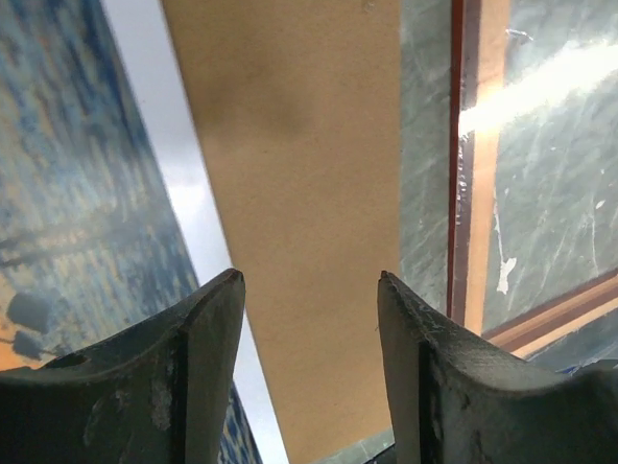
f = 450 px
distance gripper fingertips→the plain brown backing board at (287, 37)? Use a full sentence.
The plain brown backing board at (287, 37) is located 8.7 cm from the end effector's fingertips.
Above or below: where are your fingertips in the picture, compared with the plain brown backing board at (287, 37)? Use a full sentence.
In the picture, the fingertips are below the plain brown backing board at (287, 37).
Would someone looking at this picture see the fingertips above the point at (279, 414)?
Yes.
